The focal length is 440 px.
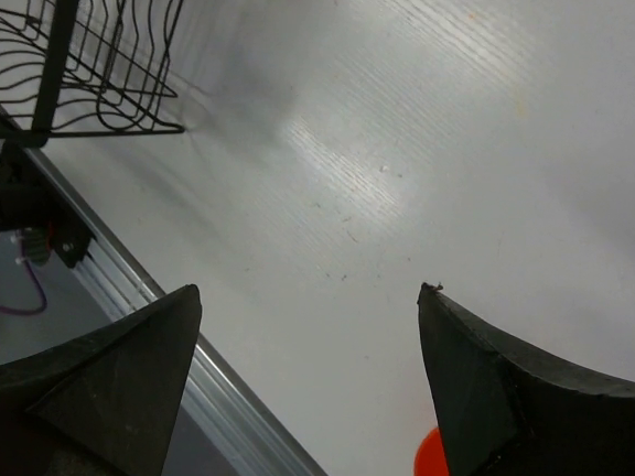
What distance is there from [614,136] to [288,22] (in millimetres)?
262

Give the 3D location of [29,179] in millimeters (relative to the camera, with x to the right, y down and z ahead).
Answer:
(-388, -79, 584)

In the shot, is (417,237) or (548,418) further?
(417,237)

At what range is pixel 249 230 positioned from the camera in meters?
0.430

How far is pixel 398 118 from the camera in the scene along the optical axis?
0.335 meters

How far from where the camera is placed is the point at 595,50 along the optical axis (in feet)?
0.872

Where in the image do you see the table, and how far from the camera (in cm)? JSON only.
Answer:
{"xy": [309, 291], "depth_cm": 40.7}

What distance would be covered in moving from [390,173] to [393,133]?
3.1 cm

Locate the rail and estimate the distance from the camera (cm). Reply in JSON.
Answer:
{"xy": [237, 399], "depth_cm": 47.9}

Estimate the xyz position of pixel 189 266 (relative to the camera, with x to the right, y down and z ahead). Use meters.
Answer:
(-0.142, 0.031, 0.482)

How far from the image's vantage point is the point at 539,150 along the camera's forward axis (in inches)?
11.45

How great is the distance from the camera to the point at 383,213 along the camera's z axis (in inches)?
14.02

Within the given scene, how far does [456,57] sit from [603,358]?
23.4 cm

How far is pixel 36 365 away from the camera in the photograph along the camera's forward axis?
3.16 inches

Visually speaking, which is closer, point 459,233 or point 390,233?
point 459,233

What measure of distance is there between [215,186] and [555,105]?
0.307 meters

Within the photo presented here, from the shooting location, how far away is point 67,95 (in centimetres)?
52.8

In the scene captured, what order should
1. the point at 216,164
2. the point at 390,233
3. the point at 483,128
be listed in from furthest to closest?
1. the point at 216,164
2. the point at 390,233
3. the point at 483,128

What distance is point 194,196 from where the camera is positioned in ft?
1.501
